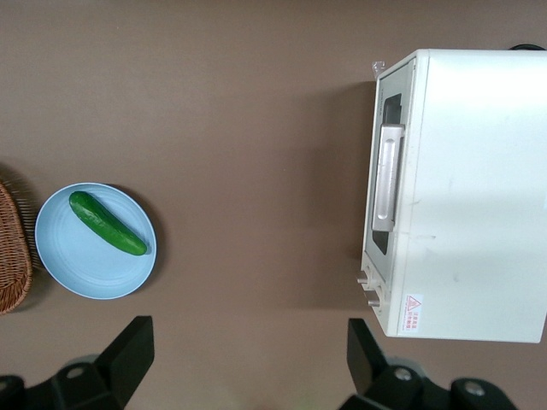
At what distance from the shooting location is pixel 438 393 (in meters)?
0.094

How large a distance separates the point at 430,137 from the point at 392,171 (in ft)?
0.184

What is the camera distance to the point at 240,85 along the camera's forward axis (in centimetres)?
56.2

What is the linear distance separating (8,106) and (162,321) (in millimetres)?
484

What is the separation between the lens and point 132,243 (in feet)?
1.941

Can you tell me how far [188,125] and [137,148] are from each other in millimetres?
103

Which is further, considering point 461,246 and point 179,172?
point 179,172

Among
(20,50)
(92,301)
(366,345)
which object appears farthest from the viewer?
(92,301)

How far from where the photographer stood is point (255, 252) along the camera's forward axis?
0.628m

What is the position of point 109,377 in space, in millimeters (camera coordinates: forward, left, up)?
(103, 53, -55)

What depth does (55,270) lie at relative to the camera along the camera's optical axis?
2.040 ft

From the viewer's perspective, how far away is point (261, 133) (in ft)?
1.901

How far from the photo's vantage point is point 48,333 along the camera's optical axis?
2.197 ft

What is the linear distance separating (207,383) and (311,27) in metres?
0.717

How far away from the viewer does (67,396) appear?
83 millimetres

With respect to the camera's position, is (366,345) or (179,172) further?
(179,172)

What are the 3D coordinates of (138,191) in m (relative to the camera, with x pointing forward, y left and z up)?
(0.604, 0.255, 0.025)

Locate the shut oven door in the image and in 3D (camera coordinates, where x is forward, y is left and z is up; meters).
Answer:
[386,190], at (0.407, -0.135, 0.018)
